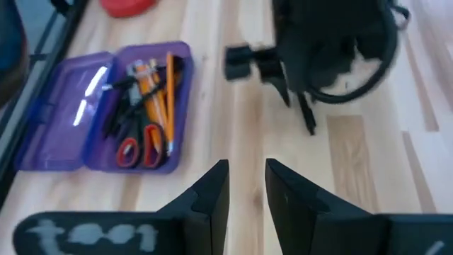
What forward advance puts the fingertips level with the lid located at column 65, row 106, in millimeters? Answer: 302 mm
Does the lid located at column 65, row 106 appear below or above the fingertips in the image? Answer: above
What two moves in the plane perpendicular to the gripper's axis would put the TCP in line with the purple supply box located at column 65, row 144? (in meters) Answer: 0.279 m left; 0.096 m down
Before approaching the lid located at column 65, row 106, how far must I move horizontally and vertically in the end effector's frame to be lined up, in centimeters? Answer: 30.5 cm left; 4.5 cm down
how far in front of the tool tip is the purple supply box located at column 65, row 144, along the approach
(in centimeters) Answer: 24.6 cm
